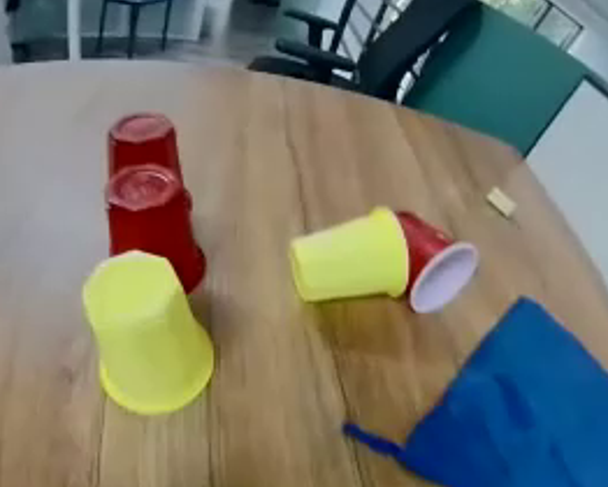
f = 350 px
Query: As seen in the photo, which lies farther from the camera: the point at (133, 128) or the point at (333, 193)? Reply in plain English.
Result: My answer is the point at (333, 193).
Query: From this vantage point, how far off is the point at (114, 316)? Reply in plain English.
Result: The camera is 160 millimeters from the point at (114, 316).
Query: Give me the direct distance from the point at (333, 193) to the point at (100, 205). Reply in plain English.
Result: Roughly 222 millimeters in a straight line.
